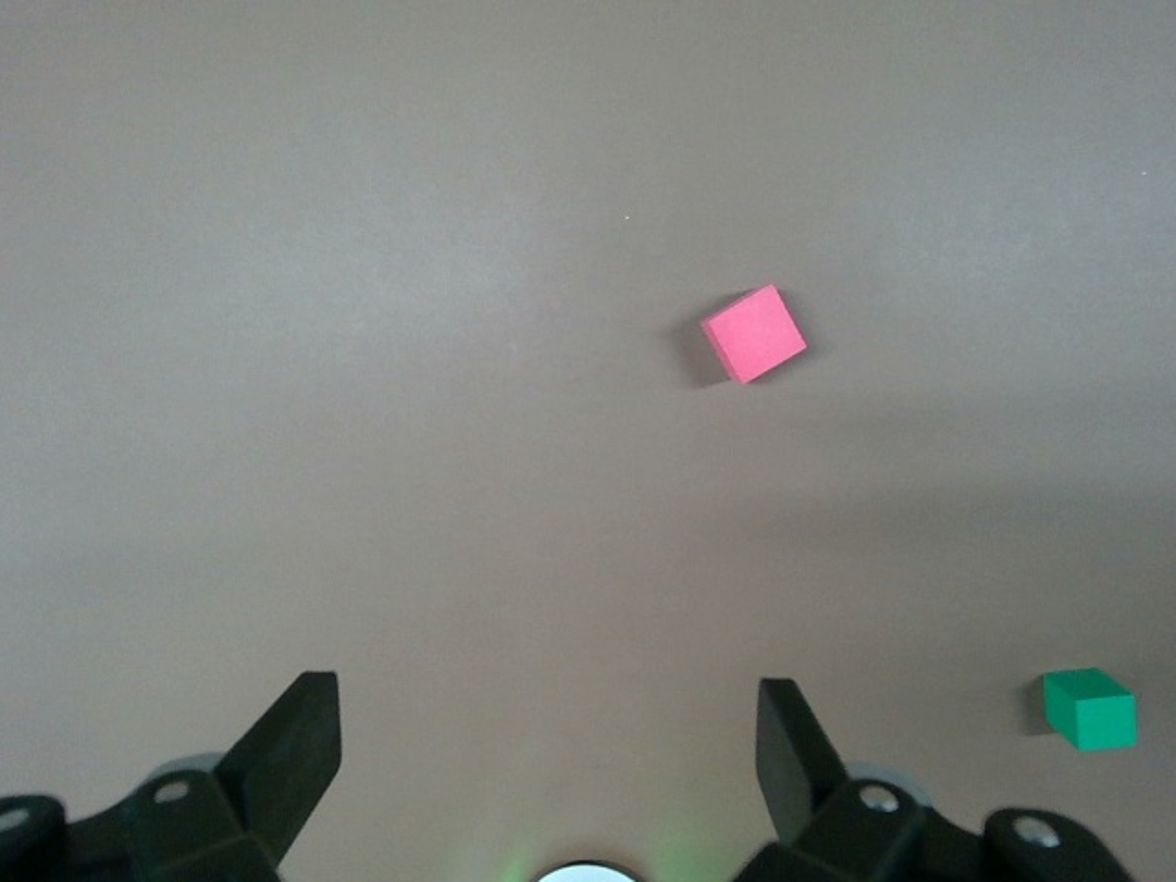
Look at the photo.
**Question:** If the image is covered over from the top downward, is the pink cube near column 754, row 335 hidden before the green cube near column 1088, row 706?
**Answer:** yes

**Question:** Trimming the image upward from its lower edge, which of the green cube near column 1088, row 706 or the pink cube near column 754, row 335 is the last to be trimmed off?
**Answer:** the pink cube

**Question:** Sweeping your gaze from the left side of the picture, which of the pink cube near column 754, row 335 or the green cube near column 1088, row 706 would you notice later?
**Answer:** the green cube

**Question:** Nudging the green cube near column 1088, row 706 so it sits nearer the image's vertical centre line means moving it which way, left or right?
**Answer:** left

